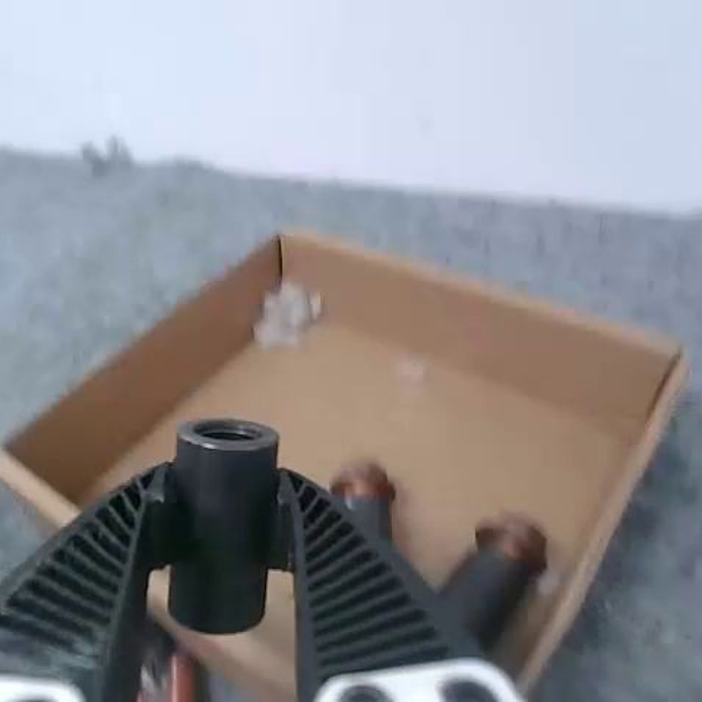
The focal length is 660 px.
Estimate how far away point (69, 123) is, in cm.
47.4
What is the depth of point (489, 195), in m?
0.37
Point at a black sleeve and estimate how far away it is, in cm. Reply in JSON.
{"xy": [223, 527], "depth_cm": 11.0}
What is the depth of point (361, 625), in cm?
8.4
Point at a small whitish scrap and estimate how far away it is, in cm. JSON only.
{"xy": [287, 310], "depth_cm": 28.4}
